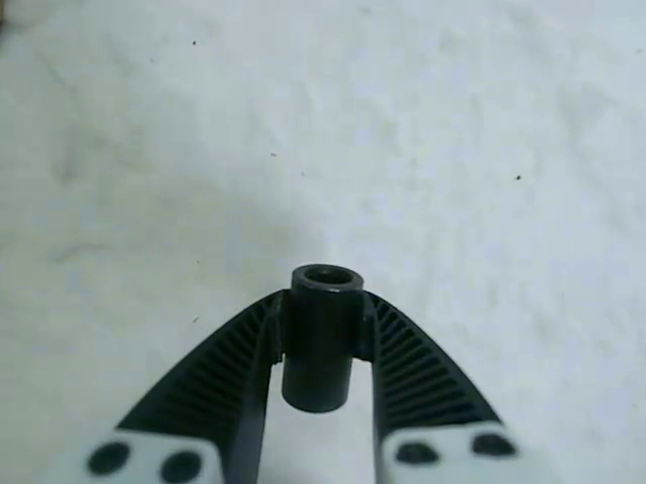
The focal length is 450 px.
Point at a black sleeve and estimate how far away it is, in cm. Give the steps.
Location: (321, 338)
Edges: (319, 412), (334, 266)
Span in pixels = √((334 - 319)² + (412 - 266)²) = 147 px
Physical span ≈ 4.0 cm
Depth = focal length · physical span / span in pixels = 450 · 4.0 / 147 = 12.2 cm
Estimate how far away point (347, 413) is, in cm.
16.5
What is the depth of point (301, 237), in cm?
14.8
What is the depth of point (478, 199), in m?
0.14
